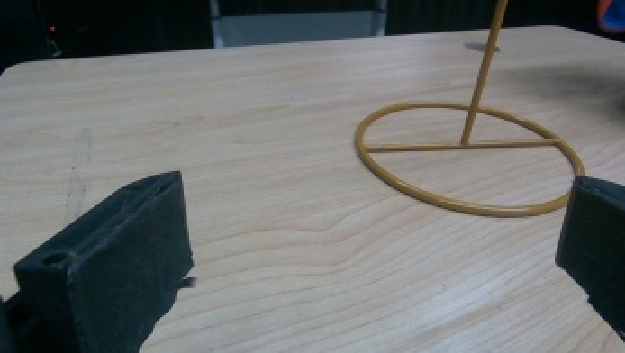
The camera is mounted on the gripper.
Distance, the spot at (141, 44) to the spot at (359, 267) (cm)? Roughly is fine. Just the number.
166
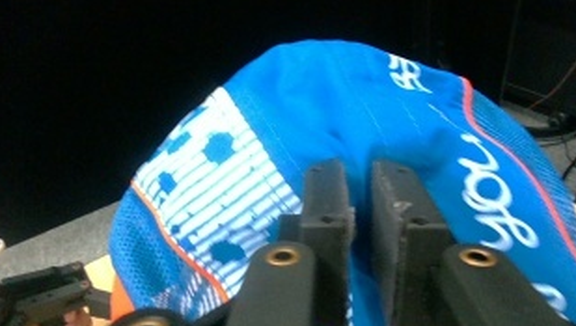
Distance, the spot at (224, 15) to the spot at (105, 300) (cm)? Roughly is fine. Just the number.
95
